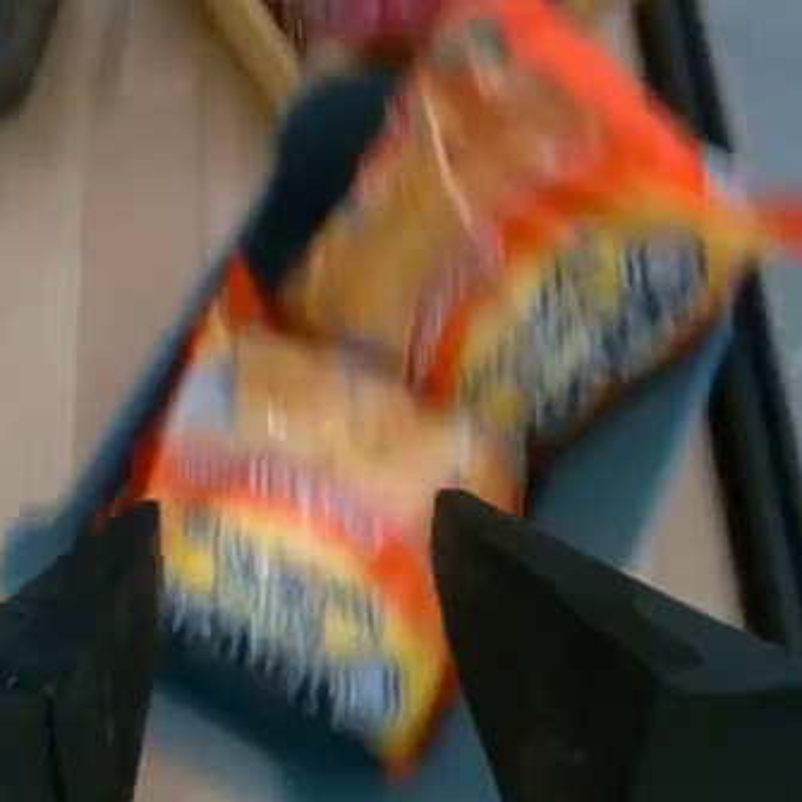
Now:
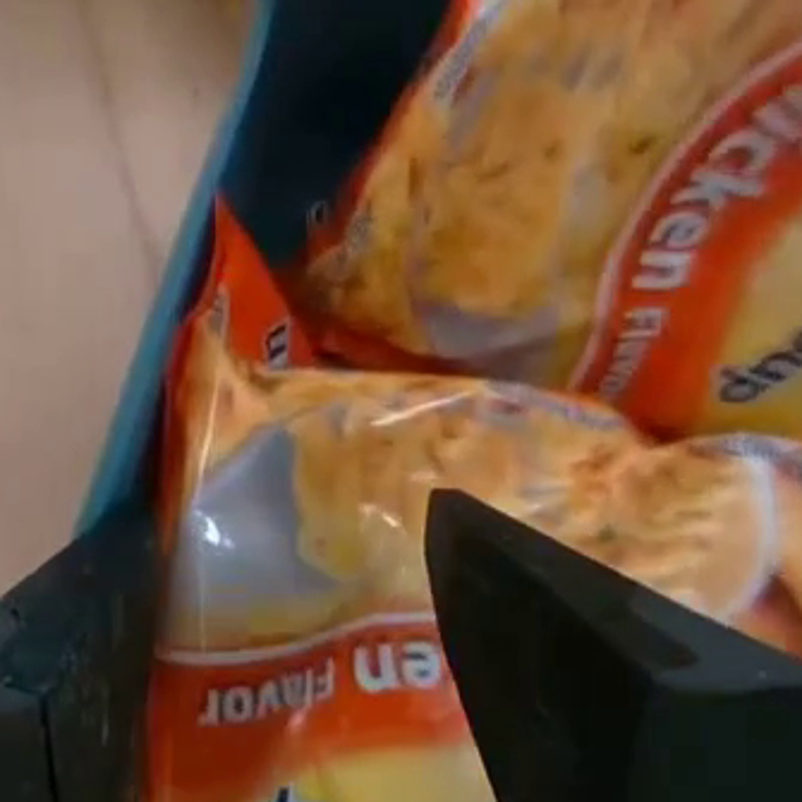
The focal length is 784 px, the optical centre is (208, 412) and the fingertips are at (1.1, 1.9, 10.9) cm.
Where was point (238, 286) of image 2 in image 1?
[235, 290]
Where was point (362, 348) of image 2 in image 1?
[292, 322]
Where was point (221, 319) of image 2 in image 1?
[223, 303]
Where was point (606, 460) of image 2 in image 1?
[393, 409]
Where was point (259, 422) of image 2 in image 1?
[228, 351]
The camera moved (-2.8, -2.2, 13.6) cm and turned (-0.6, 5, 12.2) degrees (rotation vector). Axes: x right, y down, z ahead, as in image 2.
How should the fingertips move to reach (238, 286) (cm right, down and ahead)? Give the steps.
Match in image 1: (235, 290)
Lens distortion: small
Corrected for the turn = (235, 290) rotated by (0.6, -5, -12.2) degrees = (140, 286)
Parallax in x = 140 - 238 = -98 px
Pixels from centre = 140 - 208 = -68 px
Depth = (focal length * move right - pixels from centre * move ahead) / parallax = (784 * (-2.8) - (-68) * 13.6) / (-98) = (-2195.2 - (-924.8)) / (-98) = -1270.4 / (-98) = 13.0 cm
Right of the camera = (x - centre x) * depth / focal length = (238 - 208) * 13.0 / 784 = 0.5 cm
Down from the camera = (y - centre y) * depth / focal length = (286 - 412) * 13.0 / 784 = -2.1 cm
From the fingertips = (right, down, depth) - fingertips = (0.5, -2.1, 13.0) - (1.1, 1.9, 10.9) = (-0.6, -4.0, 2.1) cm
Would the fingertips close on that exact spot? no
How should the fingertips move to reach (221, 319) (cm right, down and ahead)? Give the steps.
Match in image 1: (223, 303)
Lens distortion: small
Corrected for the turn = (223, 303) rotated by (0.6, -5, -12.2) degrees = (131, 301)
Parallax in x = 131 - 221 = -90 px
Pixels from centre = 131 - 208 = -77 px
Depth = (focal length * move right - pixels from centre * move ahead) / parallax = (784 * (-2.8) - (-77) * 13.6) / (-90) = (-2195.2 - (-1047.2)) / (-90) = -1148 / (-90) = 12.8 cm
Right of the camera = (x - centre x) * depth / focal length = (221 - 208) * 12.8 / 784 = 0.2 cm
Down from the camera = (y - centre y) * depth / focal length = (319 - 412) * 12.8 / 784 = -1.5 cm
From the fingertips = (right, down, depth) - fingertips = (0.2, -1.5, 12.8) - (1.1, 1.9, 10.9) = (-0.9, -3.4, 1.9) cm
Would the fingertips close on that exact spot? no
